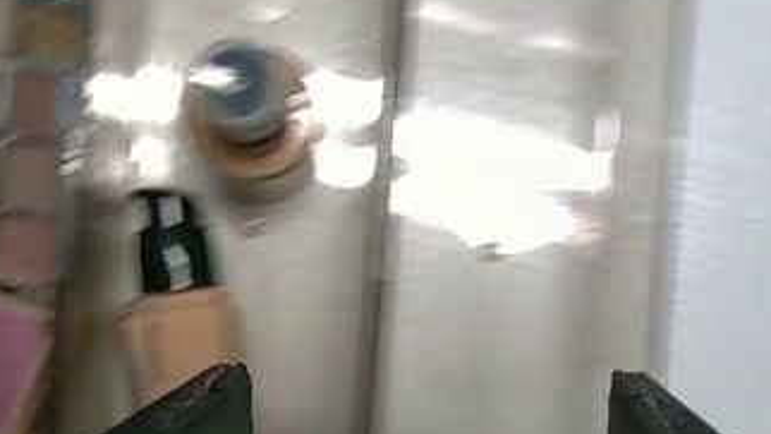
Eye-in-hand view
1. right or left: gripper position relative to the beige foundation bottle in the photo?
right
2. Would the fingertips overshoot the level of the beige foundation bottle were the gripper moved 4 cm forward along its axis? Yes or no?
No.
